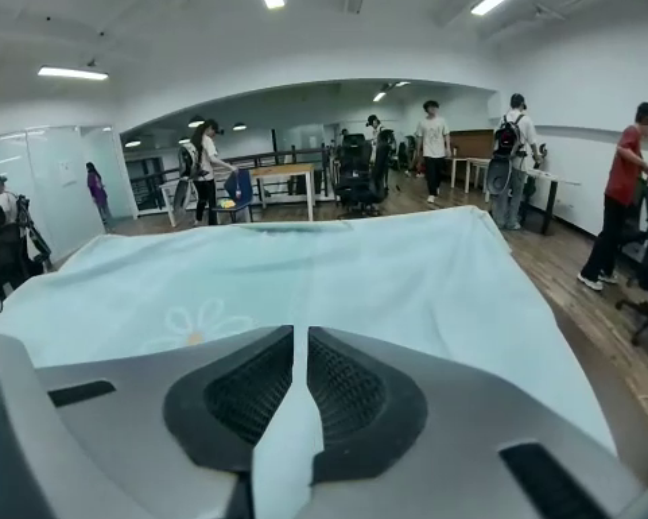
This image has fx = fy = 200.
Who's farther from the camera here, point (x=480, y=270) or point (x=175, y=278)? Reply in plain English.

Farther: point (x=175, y=278)

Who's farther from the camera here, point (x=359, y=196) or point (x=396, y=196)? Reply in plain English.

Farther: point (x=396, y=196)

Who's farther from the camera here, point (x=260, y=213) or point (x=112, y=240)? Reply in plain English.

Farther: point (x=260, y=213)

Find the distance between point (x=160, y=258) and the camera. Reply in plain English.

Its depth is about 41.4 cm.

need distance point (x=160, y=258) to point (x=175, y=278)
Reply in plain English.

Straight line: 13.1 cm.

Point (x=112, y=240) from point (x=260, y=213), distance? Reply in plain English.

The distance is about 290.8 cm.

